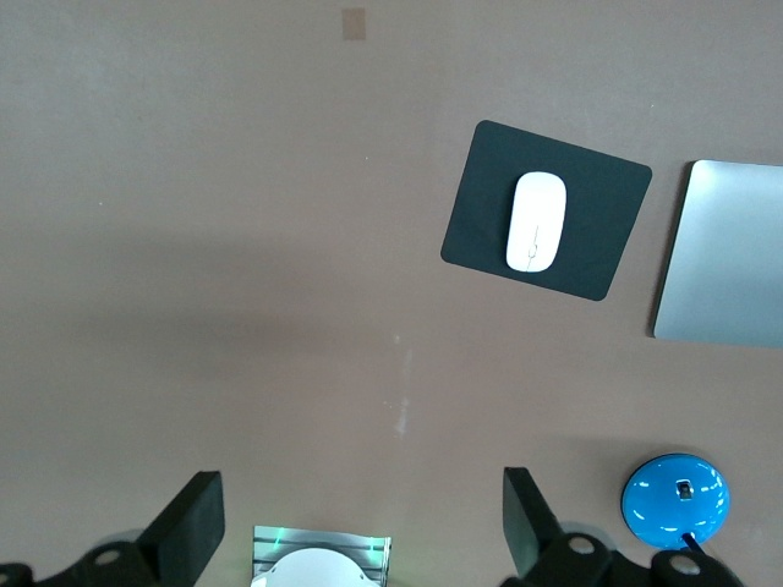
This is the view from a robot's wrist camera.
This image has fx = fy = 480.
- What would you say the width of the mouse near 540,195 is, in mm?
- About 57 millimeters.
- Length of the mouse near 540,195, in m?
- About 0.110 meters.
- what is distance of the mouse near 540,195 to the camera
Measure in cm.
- About 51.9 centimeters.
